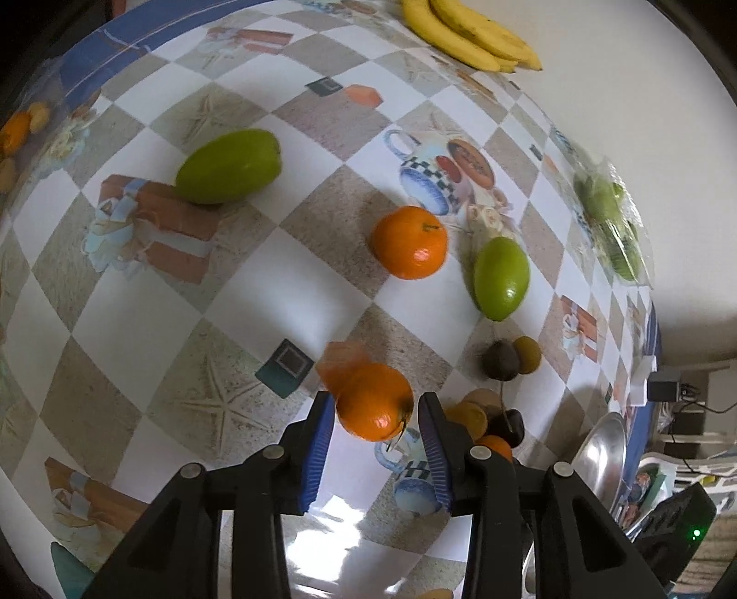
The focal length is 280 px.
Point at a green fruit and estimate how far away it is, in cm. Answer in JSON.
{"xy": [239, 163], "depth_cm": 10.3}
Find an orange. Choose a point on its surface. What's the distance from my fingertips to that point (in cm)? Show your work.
Where the fingertips would meet: pixel (372, 398), depth: about 13.1 cm
Orange: pixel (408, 240), depth: about 13.1 cm
Forward = object depth - fingertip depth = 13.1 - 13.1 = 0.0 cm
Right of the fingertips: about 1.7 cm
Down from the fingertips: about -7.5 cm
Straight-line distance = sqrt(forward^2 + right^2 + down^2) = sqrt(0.0^2 + 1.7^2 + (-7.5)^2) = 7.7 cm
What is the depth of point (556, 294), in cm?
22.0
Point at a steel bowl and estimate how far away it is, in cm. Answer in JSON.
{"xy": [599, 456], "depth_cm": 24.6}
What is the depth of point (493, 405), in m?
0.180
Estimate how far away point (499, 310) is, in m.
0.163
